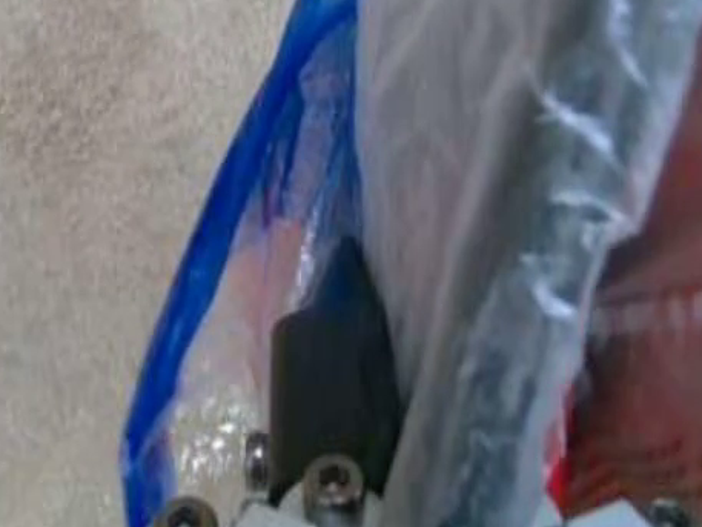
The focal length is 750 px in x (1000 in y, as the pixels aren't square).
At what distance from the camera does the spot at [52, 378] appear? Answer in centimetres.
Answer: Looks like 39.4 centimeters.
Depth to the spot at [65, 191], please. Answer in centimetres.
Answer: 39.7 centimeters or so.
Work out how far the spot at [148, 285] is from the camera's viewpoint. Answer in centimetres.
Answer: Estimated at 41.5 centimeters.
Taking 20 centimeters as the threshold, is the spot at [128, 49] beyond it from the camera? (yes/no)
Answer: Yes
Looking at this photo, what's the depth of the spot at [11, 165]? Answer in centimetres.
Answer: Close to 38.6 centimeters.
